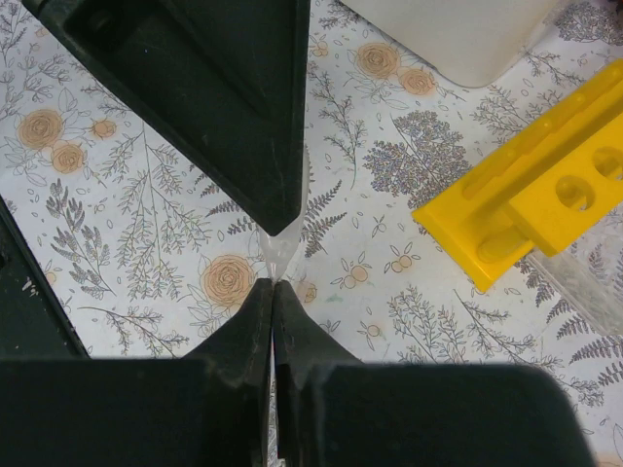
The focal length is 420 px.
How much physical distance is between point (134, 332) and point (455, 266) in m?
0.246

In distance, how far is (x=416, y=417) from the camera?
32 mm

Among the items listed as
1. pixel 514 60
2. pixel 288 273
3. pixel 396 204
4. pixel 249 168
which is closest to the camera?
pixel 249 168

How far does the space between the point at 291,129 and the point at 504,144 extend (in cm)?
27.6

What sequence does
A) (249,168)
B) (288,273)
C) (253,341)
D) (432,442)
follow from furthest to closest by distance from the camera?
(288,273) > (249,168) > (253,341) > (432,442)

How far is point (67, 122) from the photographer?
0.349m

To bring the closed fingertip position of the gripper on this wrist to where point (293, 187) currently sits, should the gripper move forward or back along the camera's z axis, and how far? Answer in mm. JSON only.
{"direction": "back", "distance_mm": 19}

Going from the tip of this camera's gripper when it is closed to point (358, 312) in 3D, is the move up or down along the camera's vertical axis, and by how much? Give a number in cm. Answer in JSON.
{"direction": "down", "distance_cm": 3.9}

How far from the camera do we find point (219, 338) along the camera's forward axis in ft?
0.295

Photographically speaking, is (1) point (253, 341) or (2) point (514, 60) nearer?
(1) point (253, 341)

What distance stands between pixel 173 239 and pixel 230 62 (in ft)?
0.771

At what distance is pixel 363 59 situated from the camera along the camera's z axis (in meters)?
0.386

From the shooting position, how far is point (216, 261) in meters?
0.319

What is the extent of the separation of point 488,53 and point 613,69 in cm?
9.1

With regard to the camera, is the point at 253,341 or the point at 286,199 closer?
the point at 253,341

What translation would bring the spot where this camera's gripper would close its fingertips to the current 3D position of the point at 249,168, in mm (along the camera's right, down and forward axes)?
(-5, -39, -25)

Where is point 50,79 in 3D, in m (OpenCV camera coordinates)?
(-0.237, -0.140, 0.362)

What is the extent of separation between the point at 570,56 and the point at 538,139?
11.8 centimetres

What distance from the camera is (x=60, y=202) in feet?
1.069

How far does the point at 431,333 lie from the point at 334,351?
24.7cm

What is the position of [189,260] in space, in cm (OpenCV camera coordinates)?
(-9.5, 2.1, 31.8)

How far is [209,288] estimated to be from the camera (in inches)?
12.30

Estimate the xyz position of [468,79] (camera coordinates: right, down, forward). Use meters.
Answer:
(0.133, -0.132, 0.372)

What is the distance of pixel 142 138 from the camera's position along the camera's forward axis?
34.8cm

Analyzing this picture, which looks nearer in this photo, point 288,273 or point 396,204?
point 288,273

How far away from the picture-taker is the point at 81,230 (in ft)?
1.050

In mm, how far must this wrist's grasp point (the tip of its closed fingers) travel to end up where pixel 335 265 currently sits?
179
